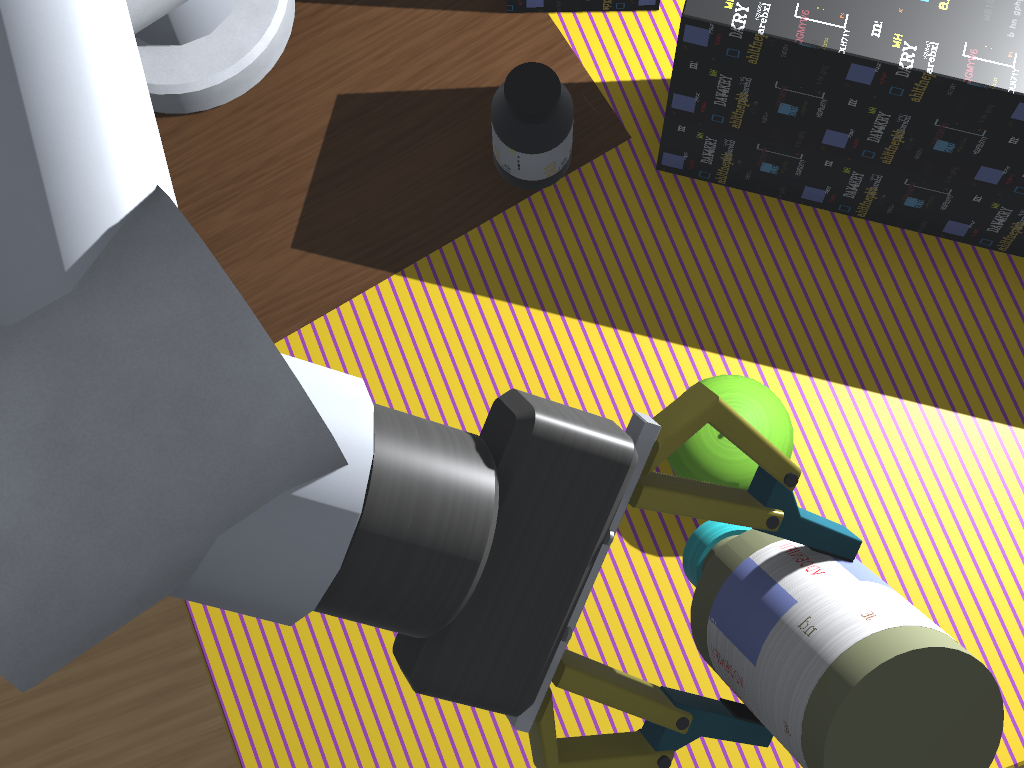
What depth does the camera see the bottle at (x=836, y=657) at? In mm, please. 591
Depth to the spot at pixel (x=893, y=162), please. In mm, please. 1011
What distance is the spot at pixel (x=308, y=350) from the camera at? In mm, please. 1079
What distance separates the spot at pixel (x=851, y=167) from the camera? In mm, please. 1031
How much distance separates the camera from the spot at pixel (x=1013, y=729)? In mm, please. 1021
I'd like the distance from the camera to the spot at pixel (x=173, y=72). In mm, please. 1084
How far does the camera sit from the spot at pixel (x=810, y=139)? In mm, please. 1010
